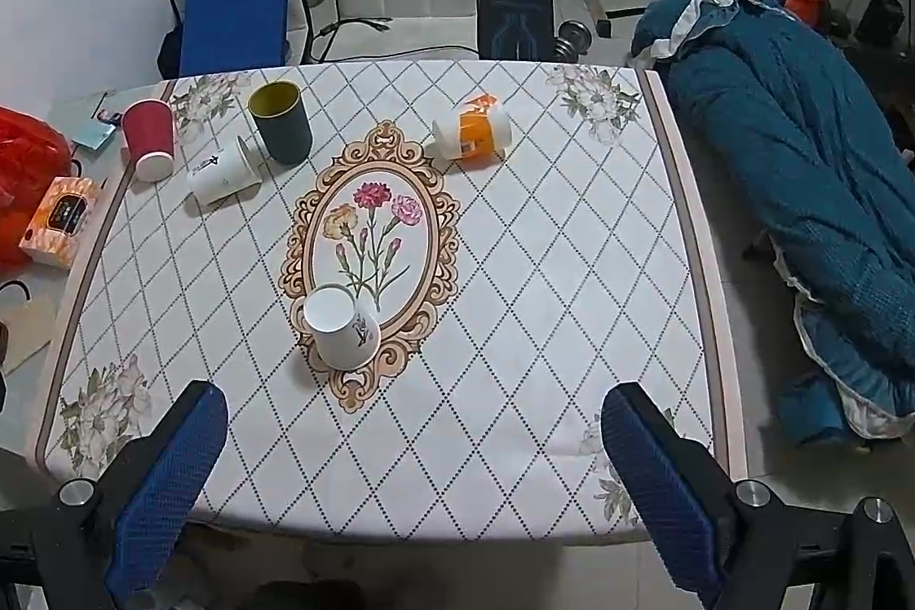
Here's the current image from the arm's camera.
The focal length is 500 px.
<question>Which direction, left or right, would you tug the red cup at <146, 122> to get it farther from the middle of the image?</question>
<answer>Left.</answer>
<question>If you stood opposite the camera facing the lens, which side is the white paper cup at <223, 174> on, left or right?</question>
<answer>Right.</answer>
